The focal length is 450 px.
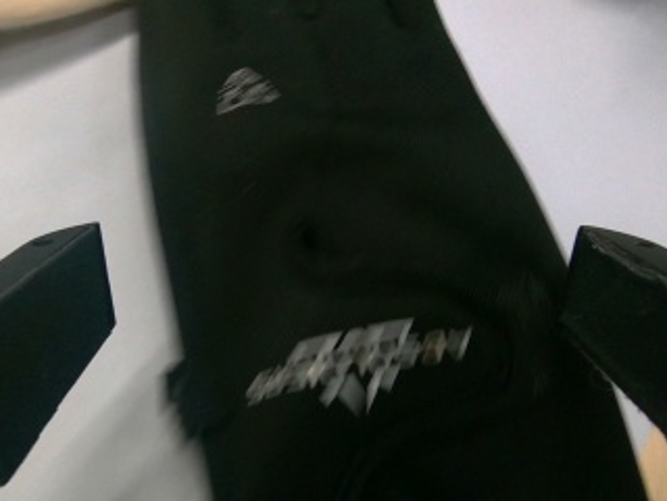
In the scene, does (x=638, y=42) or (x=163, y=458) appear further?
(x=638, y=42)

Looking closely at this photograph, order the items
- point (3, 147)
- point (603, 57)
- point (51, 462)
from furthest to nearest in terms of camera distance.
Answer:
point (603, 57) > point (3, 147) > point (51, 462)

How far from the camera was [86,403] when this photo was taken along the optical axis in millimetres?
117

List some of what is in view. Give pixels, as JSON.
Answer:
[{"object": "black glove", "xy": [355, 239]}]

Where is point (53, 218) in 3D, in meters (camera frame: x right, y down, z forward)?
(-0.087, -0.010, 0.135)

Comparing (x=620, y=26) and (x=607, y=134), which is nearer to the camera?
(x=607, y=134)

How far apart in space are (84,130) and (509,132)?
0.15 meters

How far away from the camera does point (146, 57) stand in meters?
0.15

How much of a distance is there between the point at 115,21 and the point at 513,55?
157 mm

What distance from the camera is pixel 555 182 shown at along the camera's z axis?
0.17 m

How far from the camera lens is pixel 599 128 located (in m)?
0.18

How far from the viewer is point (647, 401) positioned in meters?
0.07

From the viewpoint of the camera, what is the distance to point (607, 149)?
175 millimetres

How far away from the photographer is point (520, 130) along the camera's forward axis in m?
0.17

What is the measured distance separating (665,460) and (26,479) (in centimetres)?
15.8

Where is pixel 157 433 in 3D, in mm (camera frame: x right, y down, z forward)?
(-47, 48, 117)

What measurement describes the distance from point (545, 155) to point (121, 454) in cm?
16.8

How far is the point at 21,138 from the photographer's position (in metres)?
0.14
